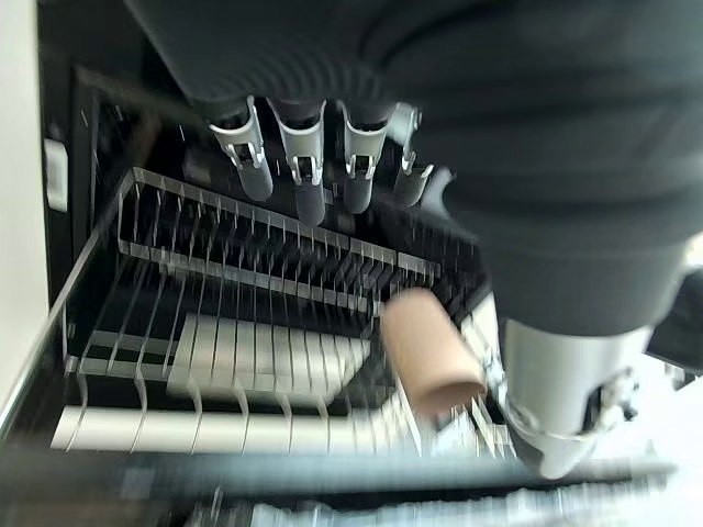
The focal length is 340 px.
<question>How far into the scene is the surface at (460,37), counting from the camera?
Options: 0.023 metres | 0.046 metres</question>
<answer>0.046 metres</answer>
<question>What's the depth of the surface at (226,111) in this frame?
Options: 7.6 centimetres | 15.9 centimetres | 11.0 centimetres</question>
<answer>11.0 centimetres</answer>
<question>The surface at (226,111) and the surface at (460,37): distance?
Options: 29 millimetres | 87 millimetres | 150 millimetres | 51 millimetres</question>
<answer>87 millimetres</answer>
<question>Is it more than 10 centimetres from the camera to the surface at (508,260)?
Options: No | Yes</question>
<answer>No</answer>
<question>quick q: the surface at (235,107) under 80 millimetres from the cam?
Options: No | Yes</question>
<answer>No</answer>
